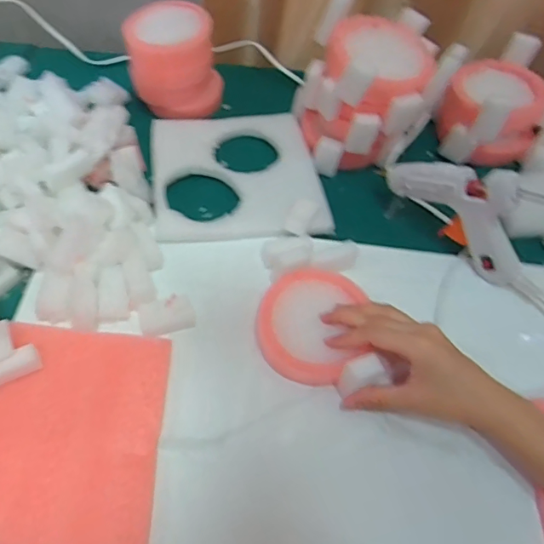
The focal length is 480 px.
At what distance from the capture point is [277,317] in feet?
1.398

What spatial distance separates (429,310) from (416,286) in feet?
0.079

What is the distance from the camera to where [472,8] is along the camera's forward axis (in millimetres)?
644

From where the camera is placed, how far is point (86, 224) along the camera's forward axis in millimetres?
412

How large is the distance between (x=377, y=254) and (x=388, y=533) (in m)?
0.230

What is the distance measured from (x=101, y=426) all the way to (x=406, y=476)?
23.4 centimetres

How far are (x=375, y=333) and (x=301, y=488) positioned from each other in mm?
130

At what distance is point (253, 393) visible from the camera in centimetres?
41.7

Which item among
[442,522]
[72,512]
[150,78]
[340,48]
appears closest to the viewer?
[72,512]

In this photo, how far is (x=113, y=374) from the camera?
1.260ft

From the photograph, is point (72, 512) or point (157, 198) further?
point (157, 198)

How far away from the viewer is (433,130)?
0.605m

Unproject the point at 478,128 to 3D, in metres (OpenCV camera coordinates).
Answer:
(0.213, -0.155, 0.540)

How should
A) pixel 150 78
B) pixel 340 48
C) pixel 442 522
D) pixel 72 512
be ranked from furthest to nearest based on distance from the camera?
pixel 150 78
pixel 340 48
pixel 442 522
pixel 72 512

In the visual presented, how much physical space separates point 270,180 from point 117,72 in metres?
0.306

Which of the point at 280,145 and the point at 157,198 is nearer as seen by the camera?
the point at 157,198

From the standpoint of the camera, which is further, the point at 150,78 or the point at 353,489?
the point at 150,78

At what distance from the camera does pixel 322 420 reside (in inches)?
16.24

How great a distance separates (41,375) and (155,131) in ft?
1.002

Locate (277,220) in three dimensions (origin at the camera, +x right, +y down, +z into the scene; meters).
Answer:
(0.001, -0.051, 0.476)

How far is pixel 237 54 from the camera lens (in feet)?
2.432

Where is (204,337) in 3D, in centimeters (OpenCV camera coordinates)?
(-6.3, 5.7, 43.1)

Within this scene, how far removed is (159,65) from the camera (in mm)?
517
